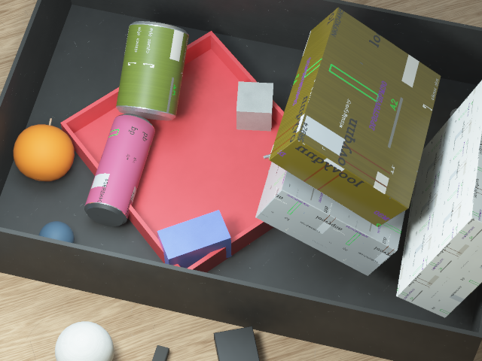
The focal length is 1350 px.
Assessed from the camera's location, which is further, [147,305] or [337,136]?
[147,305]

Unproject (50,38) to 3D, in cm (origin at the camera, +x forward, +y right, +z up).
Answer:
(173.9, -24.4, 18.2)

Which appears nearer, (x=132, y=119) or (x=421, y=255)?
(x=421, y=255)

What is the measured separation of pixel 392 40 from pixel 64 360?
22.55 inches

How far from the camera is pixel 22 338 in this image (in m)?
1.578

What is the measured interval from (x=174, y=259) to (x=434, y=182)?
1.027 feet

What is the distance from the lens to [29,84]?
1689 millimetres

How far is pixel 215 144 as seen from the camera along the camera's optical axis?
1.695 meters

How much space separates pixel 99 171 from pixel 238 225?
0.592 feet

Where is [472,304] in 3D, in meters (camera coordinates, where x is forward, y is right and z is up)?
(1.593, 0.273, -0.147)

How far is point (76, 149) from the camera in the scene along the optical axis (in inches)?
66.24

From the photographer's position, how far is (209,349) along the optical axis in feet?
5.153

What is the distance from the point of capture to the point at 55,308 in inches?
62.83

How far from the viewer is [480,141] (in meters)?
1.460

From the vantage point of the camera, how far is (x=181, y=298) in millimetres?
1555

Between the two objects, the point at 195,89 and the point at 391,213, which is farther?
the point at 195,89

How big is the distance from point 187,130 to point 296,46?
0.187 meters
